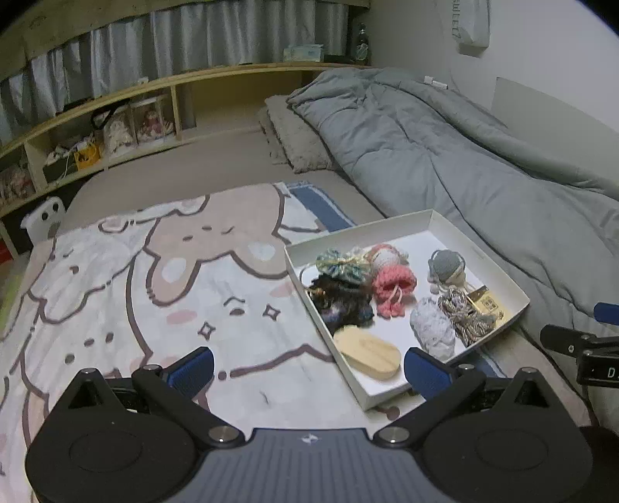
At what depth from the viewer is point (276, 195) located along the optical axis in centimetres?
64.7

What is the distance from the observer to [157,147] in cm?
95.6

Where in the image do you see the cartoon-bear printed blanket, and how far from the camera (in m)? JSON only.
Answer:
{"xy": [155, 294], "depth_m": 0.431}

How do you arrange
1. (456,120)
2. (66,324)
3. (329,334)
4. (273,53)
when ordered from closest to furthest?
(329,334), (66,324), (456,120), (273,53)

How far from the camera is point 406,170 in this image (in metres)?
0.613

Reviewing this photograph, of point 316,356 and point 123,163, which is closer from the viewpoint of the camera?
point 316,356

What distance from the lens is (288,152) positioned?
83.5 centimetres

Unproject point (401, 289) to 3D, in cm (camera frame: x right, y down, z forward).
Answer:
(13.0, 1.1, 39.7)

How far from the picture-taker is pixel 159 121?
932mm

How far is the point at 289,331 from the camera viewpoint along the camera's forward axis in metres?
0.393

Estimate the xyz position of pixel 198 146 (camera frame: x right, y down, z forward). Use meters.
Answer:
(-0.427, -0.522, 0.964)

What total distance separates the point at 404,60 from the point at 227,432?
151.6cm

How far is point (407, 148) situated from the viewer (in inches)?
26.36

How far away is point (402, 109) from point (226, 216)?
1.969 feet

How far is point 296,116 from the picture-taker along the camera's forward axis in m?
0.845

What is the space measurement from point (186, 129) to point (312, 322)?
1.223 metres

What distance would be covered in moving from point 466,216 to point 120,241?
72.6cm

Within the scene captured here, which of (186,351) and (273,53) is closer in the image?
(186,351)
